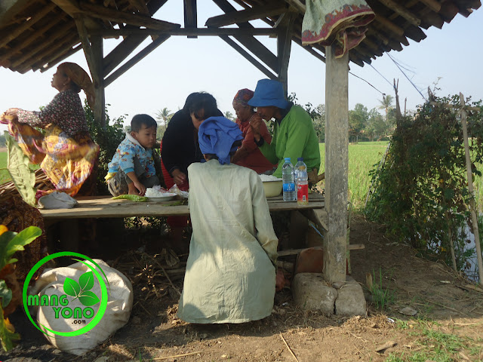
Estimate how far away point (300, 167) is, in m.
3.395
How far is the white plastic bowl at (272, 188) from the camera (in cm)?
346.1
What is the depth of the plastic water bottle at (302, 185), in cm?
318.8
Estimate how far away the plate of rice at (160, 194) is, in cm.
355.5
